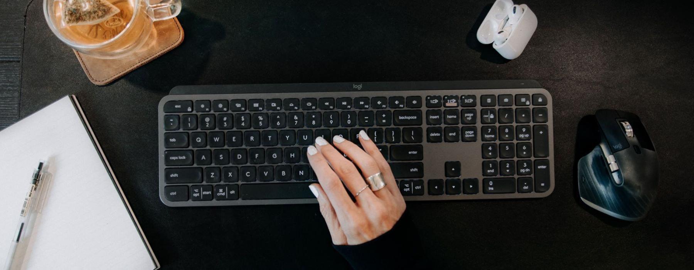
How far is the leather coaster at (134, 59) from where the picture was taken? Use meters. 0.500 meters
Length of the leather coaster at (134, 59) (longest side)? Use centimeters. 11.9 centimeters
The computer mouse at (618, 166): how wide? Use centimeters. 8.6 centimeters
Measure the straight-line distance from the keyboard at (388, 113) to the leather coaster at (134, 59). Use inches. 11.5 inches
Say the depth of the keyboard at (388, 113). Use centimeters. 48.4 centimeters
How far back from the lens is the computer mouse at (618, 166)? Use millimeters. 467 millimeters
